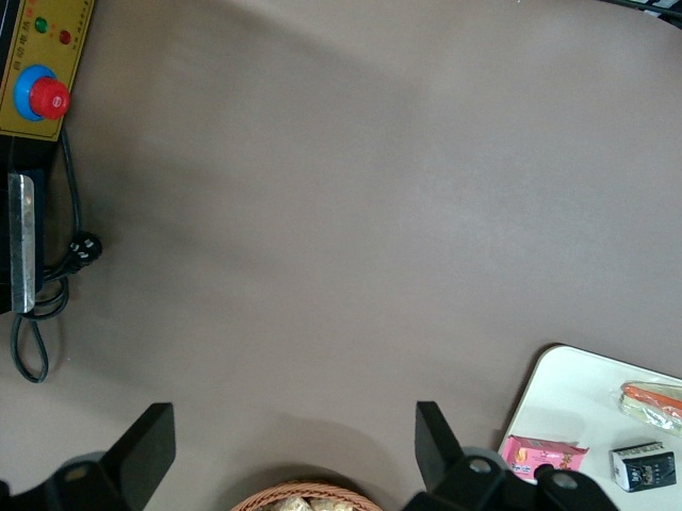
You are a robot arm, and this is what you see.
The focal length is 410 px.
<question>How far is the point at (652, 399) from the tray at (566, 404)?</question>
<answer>10.4 centimetres</answer>
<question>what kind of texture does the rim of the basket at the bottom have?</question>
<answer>it has a woven, braided wicker look.</answer>
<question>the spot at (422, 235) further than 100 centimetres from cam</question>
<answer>no</answer>
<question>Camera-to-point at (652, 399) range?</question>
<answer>53.6 centimetres</answer>
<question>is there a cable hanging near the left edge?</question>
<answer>yes, a black one</answer>
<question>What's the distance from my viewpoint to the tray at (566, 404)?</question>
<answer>55.9 centimetres</answer>
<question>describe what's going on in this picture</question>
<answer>a plain greyish surface is seen from above, with two black gripper fingers poking in at the bottom. a white tray with a few small packaged items sits at the lower right, and part of a woven basket shows between the fingers. on the left there's a yellow panel with a big red button and a black cable with a plug.</answer>
